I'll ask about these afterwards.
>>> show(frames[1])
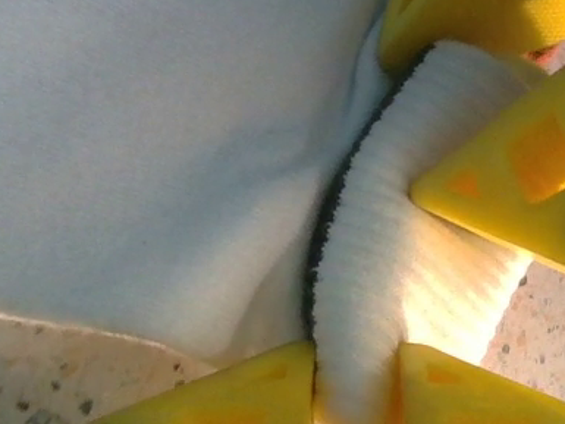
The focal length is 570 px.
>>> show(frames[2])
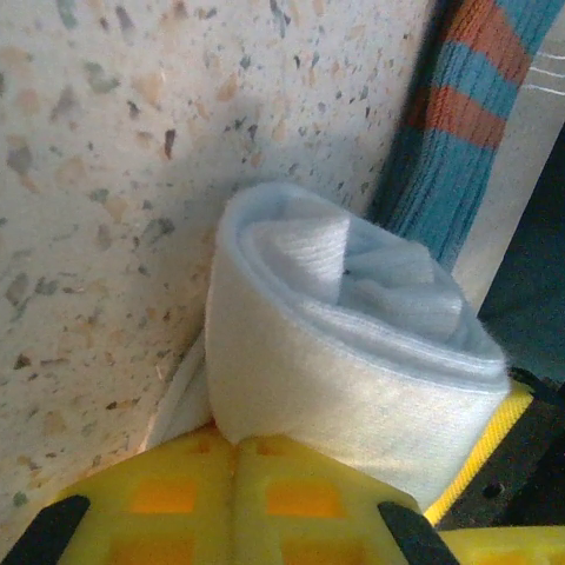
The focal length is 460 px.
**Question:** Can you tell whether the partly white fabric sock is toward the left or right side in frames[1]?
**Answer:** right

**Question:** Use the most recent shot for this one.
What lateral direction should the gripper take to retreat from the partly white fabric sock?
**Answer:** left

